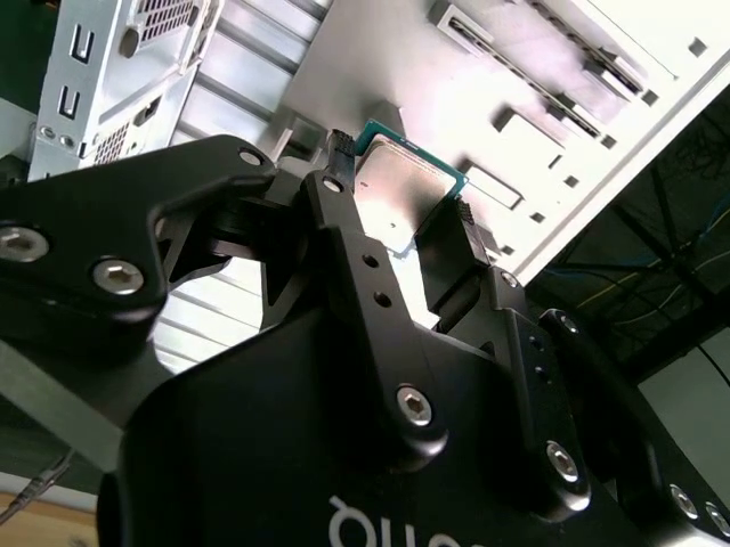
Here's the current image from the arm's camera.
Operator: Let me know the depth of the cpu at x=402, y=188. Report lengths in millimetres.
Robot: It's roughly 150 mm from the lens.
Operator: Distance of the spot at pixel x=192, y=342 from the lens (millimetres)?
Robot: It's 468 mm away.
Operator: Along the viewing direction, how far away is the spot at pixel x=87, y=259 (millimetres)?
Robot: It's 65 mm away.
